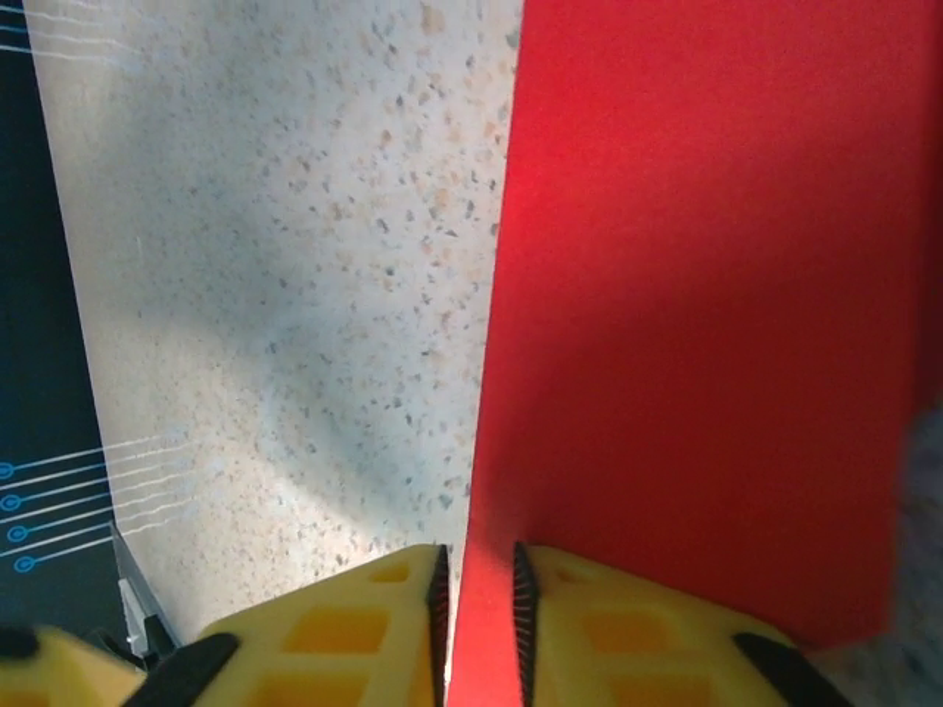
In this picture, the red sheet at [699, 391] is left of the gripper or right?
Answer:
right
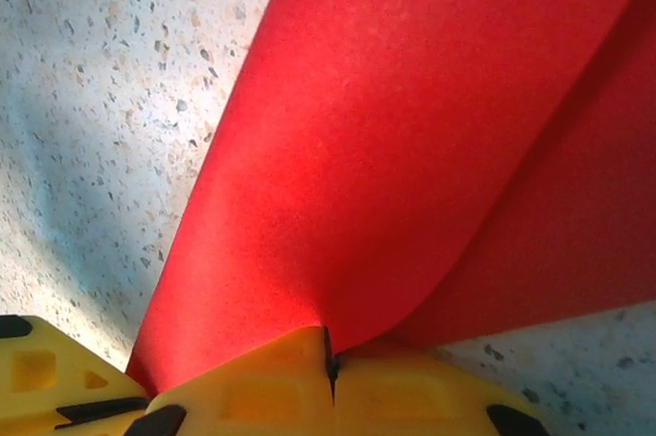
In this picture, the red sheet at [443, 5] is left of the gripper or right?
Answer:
right
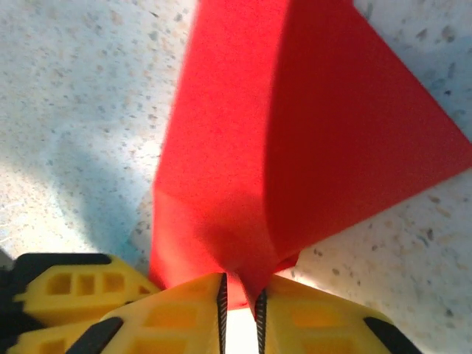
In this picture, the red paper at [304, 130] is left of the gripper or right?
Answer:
right
